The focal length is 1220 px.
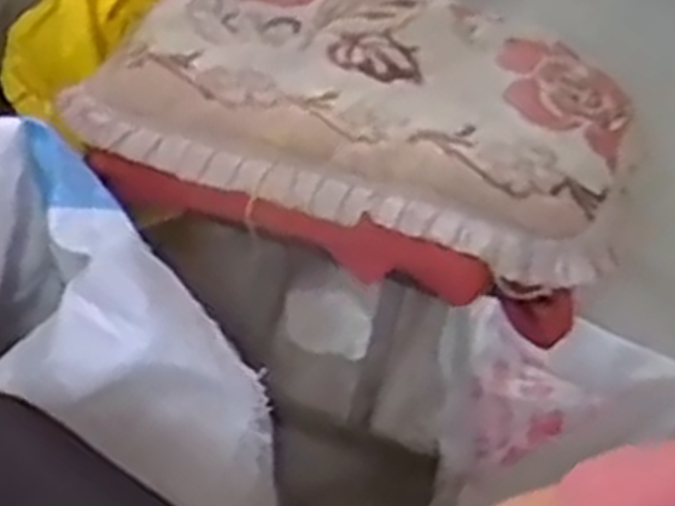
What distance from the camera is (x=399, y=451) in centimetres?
114.3

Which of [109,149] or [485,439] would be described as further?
[485,439]

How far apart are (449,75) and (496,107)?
62 millimetres

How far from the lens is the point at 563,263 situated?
0.94 meters

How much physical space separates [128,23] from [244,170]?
0.25 meters

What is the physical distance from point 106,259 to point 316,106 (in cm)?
27.1

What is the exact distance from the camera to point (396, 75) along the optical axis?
104.7 centimetres

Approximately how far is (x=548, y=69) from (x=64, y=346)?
469 millimetres

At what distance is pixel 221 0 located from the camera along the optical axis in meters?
1.10

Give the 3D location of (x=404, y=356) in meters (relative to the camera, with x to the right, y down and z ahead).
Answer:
(0.062, 0.096, 1.133)

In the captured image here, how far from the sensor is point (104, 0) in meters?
1.13

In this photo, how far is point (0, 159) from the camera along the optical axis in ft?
2.75

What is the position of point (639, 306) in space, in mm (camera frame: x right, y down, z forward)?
(315, 56, 1289)

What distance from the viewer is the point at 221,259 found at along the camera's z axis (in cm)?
121.1

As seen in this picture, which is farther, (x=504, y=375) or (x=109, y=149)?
(x=504, y=375)

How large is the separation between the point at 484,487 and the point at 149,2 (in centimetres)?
54.4

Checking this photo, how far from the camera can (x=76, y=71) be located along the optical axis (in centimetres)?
111.8

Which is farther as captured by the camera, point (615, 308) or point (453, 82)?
point (615, 308)

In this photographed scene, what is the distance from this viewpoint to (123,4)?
3.715 ft

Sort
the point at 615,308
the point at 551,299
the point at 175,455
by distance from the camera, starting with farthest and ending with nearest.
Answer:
the point at 615,308
the point at 551,299
the point at 175,455

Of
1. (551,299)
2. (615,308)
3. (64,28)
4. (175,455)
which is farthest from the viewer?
(615,308)

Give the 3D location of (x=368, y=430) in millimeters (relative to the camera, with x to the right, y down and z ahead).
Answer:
(29, 169, 1160)

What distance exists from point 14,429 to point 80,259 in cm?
25.0
